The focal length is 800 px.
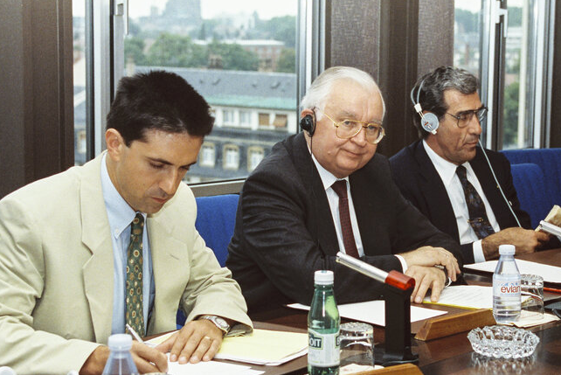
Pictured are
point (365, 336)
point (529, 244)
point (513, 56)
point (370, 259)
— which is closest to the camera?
point (365, 336)

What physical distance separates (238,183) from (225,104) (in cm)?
37

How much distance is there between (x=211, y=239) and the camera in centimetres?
271

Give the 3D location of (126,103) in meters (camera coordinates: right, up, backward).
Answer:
(-0.35, 0.19, -1.81)

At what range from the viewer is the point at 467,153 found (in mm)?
3276

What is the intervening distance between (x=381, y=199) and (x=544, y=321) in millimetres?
826

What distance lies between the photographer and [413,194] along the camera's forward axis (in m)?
3.25

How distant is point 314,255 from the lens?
2.28 metres

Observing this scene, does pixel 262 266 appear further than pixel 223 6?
No

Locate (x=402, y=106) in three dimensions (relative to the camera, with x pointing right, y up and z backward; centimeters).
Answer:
(64, 42, -414)

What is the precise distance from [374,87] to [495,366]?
115 cm

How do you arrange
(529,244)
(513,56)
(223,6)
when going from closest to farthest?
(529,244)
(223,6)
(513,56)

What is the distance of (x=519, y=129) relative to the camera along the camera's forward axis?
554cm

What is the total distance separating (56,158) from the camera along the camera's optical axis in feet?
8.92

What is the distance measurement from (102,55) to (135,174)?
1453 millimetres

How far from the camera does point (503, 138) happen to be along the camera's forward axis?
537cm

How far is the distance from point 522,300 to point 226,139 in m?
1.97

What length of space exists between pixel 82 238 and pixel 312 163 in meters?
0.93

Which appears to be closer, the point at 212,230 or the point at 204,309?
the point at 204,309

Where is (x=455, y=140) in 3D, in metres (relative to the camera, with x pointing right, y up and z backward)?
(0.72, 0.19, -3.25)

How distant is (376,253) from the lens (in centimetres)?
261

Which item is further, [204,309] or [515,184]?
[515,184]

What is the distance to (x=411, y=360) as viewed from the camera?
5.42 feet
